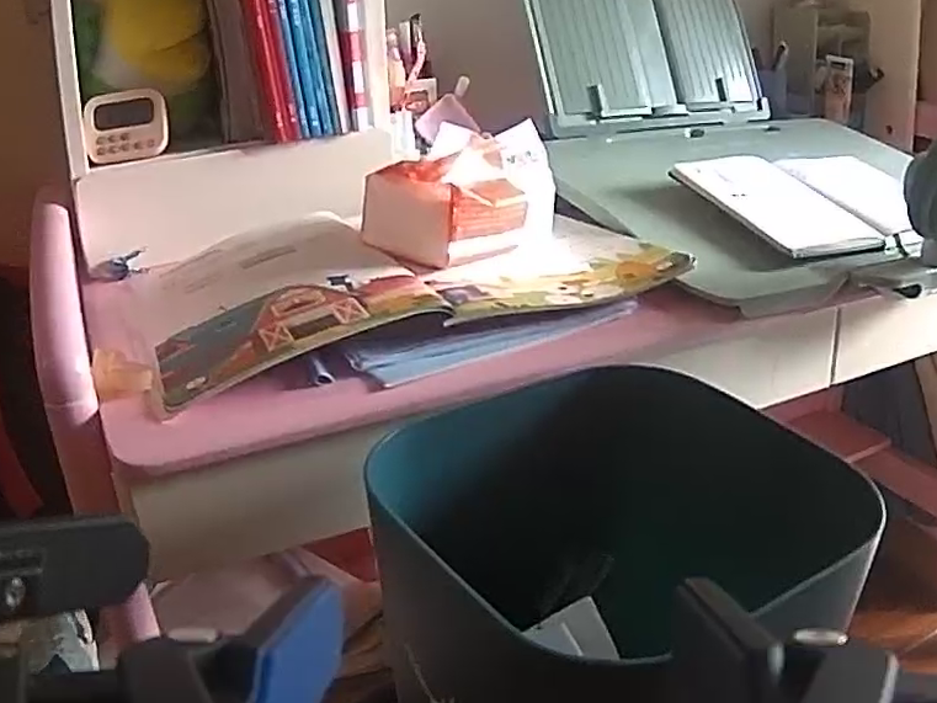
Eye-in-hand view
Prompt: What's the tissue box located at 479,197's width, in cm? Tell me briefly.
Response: The tissue box located at 479,197 has a width of 9.8 cm.

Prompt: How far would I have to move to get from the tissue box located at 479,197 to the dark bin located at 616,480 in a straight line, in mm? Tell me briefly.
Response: Straight-line distance, the tissue box located at 479,197 to the dark bin located at 616,480: 226 mm.

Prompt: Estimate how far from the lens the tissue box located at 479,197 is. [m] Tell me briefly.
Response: The depth of the tissue box located at 479,197 is 0.655 m.

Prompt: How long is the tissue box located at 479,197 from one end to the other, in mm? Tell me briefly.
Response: A ruler laid along the tissue box located at 479,197 would read about 154 mm.

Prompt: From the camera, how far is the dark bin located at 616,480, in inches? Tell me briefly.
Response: The dark bin located at 616,480 sits 23.4 in from the camera.

